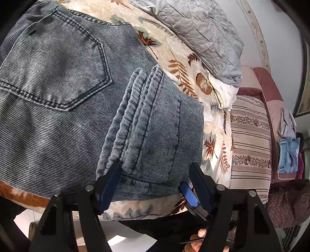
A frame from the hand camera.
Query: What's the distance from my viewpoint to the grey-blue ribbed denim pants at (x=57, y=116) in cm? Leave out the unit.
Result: 7.4
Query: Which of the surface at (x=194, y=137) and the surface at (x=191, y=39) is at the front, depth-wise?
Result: surface at (x=194, y=137)
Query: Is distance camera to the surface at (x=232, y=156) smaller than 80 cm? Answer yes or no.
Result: Yes
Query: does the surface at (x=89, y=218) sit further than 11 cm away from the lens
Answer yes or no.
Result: No
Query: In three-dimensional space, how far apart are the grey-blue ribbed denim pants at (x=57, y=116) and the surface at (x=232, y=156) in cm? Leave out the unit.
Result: 71.7
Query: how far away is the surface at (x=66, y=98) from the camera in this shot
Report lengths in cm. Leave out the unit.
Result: 8.1
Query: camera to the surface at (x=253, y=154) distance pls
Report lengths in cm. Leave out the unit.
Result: 50.4
